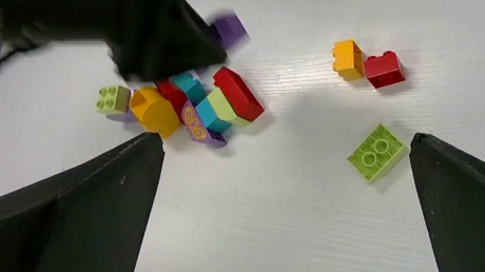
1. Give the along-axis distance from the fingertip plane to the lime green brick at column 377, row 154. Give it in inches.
4.8 inches
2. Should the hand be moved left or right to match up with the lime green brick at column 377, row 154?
Right
